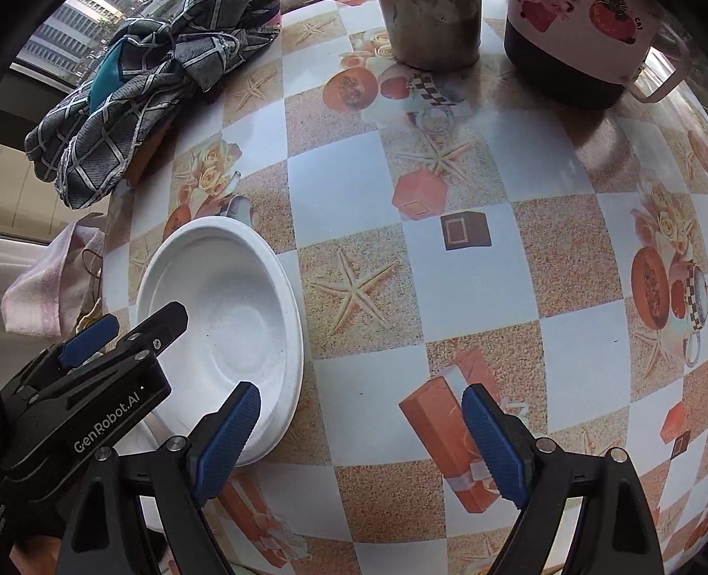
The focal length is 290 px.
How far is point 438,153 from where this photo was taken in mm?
140

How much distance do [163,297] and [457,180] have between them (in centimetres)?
18.7

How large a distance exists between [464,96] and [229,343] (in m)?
0.213

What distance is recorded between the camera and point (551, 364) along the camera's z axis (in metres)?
0.114

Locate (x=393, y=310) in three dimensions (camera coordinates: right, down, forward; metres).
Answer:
(0.019, 0.011, 0.138)

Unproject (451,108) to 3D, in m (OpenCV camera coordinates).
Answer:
(0.058, -0.110, 0.141)

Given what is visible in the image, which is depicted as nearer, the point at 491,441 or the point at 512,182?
the point at 491,441

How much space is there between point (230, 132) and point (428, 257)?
0.584ft

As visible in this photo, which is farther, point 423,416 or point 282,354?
point 282,354

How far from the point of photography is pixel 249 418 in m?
0.093

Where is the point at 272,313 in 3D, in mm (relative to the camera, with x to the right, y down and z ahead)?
(-46, 14, 156)

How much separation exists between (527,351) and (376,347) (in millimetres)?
77

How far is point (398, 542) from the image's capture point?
0.120 metres

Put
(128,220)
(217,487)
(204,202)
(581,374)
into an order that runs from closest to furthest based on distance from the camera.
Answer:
(217,487), (581,374), (204,202), (128,220)

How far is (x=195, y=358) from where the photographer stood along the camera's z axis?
163 mm

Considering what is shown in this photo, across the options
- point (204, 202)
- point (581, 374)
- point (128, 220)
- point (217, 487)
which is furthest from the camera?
point (128, 220)

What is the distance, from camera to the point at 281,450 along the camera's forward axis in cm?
14.6

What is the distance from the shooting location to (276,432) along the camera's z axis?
0.350 feet

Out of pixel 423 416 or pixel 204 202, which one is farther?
pixel 204 202

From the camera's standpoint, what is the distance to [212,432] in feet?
0.234

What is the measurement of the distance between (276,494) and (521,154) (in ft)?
0.837

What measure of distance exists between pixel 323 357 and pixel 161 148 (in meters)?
0.262

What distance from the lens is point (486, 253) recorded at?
0.423ft
